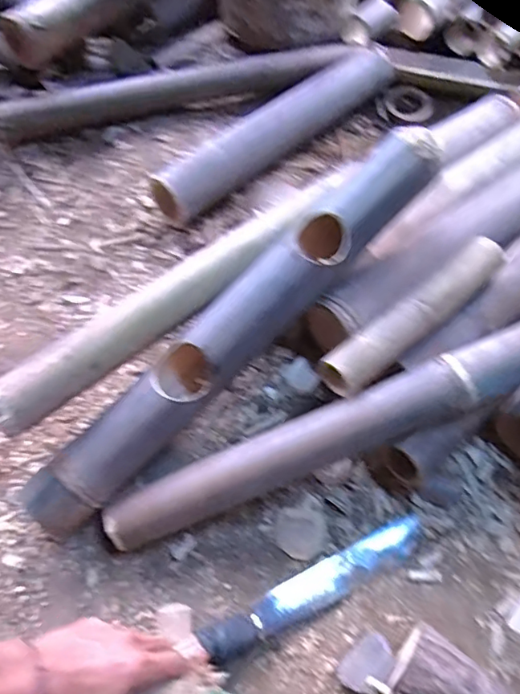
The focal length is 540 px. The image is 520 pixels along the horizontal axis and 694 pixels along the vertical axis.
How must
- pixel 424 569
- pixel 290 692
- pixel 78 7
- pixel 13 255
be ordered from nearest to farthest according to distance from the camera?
pixel 290 692
pixel 424 569
pixel 13 255
pixel 78 7

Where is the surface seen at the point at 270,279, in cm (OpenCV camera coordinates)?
(1.2, -7.5, 60.7)

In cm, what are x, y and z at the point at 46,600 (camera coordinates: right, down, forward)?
(-22.7, 26.8, 57.4)

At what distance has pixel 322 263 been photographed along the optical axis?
0.605 m

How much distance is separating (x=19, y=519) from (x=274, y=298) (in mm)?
383

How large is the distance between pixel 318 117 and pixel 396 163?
344 millimetres

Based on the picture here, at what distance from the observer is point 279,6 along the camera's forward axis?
0.997 m

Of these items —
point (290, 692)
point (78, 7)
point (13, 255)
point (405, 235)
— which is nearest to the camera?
point (290, 692)

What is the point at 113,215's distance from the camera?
0.861 meters

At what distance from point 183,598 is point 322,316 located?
367 mm

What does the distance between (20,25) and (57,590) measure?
2.750 feet

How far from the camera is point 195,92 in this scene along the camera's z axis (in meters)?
0.975

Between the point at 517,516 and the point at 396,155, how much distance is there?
43.0 cm

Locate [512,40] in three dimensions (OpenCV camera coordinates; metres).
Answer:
(0.446, -0.541, 0.957)

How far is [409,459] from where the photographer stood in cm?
57.0

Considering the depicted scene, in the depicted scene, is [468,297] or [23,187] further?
[23,187]

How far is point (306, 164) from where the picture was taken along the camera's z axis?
93.0cm

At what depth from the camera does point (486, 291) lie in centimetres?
66.2

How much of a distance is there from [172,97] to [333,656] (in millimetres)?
892

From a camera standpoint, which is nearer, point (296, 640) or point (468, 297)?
point (296, 640)

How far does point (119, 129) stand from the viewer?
93.1cm

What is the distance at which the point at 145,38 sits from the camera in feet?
3.394

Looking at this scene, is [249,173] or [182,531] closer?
[182,531]
